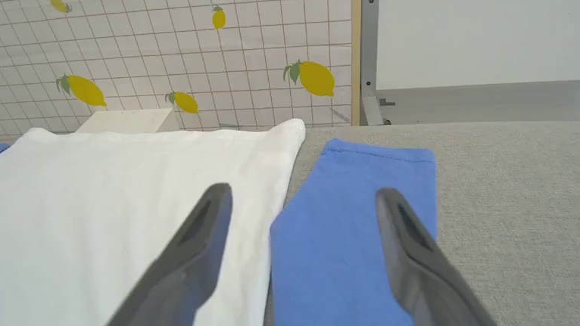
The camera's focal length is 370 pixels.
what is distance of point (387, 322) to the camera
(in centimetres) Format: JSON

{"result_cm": 20.5}

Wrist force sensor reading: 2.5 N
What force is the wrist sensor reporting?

The wrist sensor reports a force of 2.5 N.

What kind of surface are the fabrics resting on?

A flat, speckled grey surface

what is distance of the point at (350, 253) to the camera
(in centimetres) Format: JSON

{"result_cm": 24.6}

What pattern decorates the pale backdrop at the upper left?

It has a grid of thin lines with yellow lemons and green leaves.

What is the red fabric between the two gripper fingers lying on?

The fabric is blue, not red; it lies on a grey surface.

